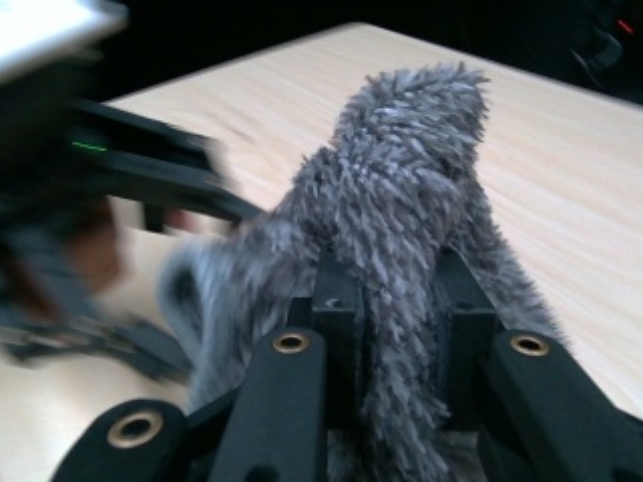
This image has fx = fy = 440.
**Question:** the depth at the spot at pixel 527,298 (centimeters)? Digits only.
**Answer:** 10.3

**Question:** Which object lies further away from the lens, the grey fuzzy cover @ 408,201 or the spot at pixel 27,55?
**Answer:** spot at pixel 27,55

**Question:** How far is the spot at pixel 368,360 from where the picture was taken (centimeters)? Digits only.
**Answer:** 7.9

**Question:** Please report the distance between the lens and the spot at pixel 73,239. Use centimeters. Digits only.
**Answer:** 19.6

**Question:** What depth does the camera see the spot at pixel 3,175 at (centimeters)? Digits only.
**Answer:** 15.9

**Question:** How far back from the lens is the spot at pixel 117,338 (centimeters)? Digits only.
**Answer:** 14.7

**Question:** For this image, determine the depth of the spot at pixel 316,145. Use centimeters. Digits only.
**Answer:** 42.5

